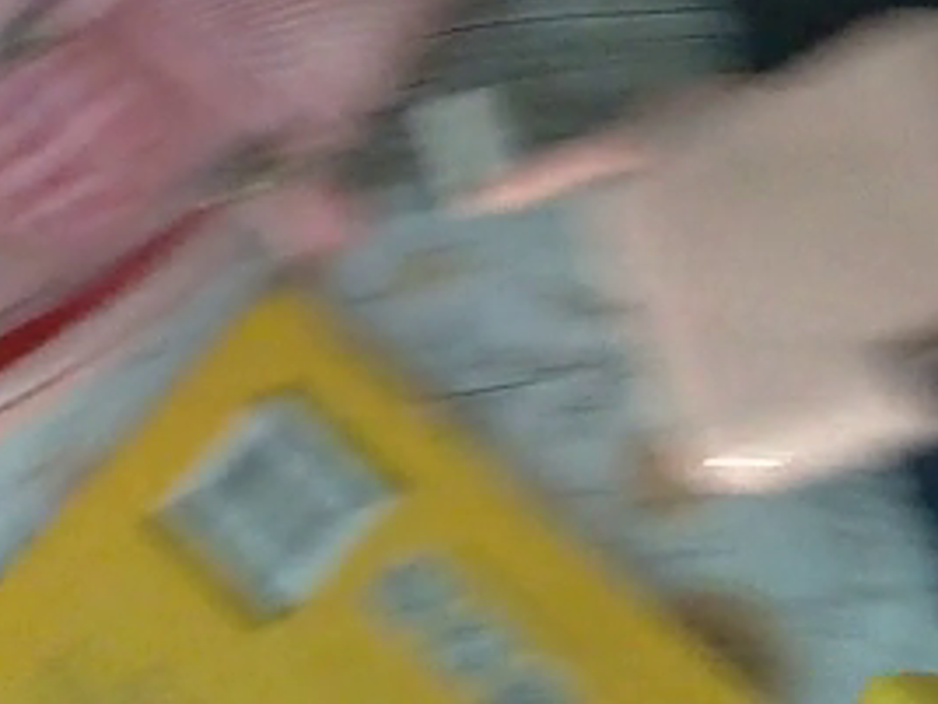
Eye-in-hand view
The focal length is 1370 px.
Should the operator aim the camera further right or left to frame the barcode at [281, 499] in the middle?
left

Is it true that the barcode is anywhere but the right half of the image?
yes

